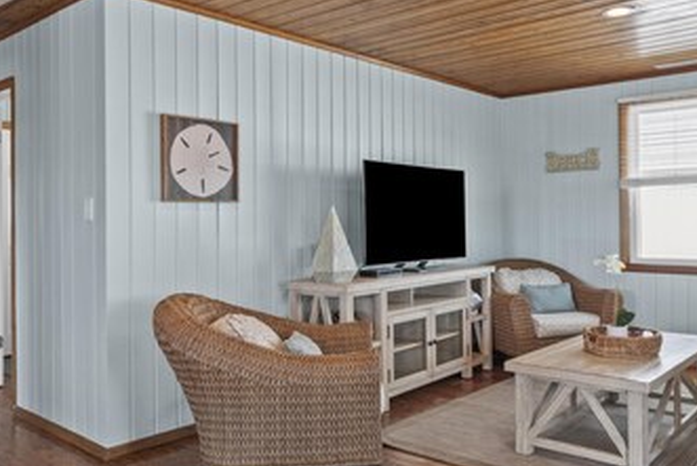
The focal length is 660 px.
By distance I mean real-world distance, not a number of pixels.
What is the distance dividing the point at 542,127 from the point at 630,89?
2.83ft

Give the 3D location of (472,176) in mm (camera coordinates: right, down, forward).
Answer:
(1136, -515, 5880)

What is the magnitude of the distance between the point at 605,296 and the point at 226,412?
11.3 feet

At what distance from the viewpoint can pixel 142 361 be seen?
3574 mm

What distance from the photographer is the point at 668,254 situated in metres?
5.16

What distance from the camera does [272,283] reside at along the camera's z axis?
4183 millimetres

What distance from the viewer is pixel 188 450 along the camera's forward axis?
3.55 metres

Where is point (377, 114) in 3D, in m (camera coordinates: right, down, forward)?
(0.23, -0.89, 4.94)

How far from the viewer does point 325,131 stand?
452cm

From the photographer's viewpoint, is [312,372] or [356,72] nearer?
[312,372]

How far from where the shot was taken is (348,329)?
3410 mm

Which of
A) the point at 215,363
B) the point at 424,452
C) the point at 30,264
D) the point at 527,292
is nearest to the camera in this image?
the point at 215,363

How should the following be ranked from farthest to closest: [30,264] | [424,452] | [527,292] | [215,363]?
1. [527,292]
2. [30,264]
3. [424,452]
4. [215,363]

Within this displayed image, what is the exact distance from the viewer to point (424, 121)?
5361 millimetres

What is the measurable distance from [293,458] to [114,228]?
58.4 inches

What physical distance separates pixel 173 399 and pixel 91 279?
0.79m

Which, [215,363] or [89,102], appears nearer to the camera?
[215,363]

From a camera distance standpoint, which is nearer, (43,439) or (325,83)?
(43,439)

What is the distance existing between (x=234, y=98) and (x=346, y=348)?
5.33 feet

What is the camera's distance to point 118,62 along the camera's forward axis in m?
3.45

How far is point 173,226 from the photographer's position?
367 centimetres

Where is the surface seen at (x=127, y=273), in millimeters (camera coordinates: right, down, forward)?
(-1107, 202, 3482)

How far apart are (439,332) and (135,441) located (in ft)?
6.92
